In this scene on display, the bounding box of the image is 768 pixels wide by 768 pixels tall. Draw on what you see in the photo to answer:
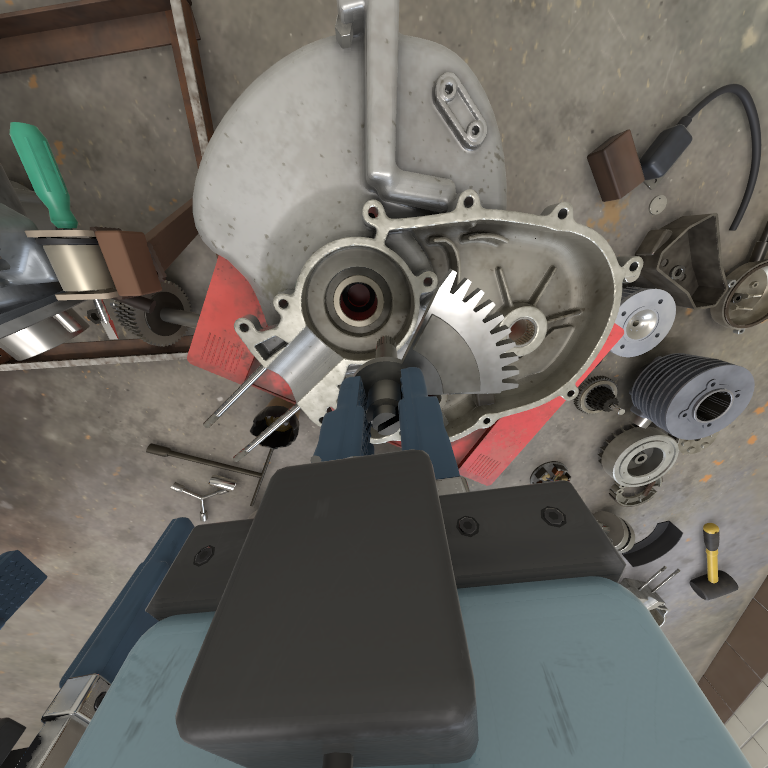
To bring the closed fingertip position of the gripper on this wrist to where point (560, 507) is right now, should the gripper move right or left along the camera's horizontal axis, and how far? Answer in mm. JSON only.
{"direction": "right", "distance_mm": 37}

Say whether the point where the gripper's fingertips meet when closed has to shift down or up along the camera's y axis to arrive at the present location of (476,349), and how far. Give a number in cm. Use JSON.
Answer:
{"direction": "up", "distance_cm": 2.3}

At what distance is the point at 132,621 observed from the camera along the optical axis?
127 mm

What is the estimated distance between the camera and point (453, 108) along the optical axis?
214 mm

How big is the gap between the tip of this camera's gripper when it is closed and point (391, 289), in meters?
0.126

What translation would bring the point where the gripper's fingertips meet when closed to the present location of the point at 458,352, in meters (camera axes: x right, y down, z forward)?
(0.037, -0.021, -0.010)

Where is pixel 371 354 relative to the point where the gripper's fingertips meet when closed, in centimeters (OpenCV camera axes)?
(-1.2, -3.2, 10.7)

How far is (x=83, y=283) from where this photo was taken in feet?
0.725

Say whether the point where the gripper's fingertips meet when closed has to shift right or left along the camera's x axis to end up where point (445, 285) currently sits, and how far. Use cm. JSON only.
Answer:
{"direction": "right", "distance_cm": 2.8}

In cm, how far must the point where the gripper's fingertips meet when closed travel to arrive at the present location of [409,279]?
11.4

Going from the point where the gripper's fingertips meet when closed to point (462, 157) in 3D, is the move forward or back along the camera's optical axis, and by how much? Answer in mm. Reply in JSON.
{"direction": "forward", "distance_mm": 72}

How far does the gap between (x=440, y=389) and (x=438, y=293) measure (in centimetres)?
5.1

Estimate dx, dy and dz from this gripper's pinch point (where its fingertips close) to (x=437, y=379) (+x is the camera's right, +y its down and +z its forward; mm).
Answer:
(28, -8, 0)

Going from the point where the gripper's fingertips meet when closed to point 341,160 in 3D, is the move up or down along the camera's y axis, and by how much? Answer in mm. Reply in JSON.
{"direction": "up", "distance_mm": 177}

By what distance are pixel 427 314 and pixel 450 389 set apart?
4.3 centimetres

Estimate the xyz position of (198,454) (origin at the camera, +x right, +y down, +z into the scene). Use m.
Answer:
(-0.383, 0.146, 0.605)

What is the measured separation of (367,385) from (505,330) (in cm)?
7.6

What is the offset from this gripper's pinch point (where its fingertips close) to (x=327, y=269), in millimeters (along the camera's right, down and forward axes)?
(-47, -99, 81)

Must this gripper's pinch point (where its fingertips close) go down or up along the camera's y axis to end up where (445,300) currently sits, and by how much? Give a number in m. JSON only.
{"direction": "up", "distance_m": 0.045}

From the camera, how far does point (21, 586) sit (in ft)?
0.575
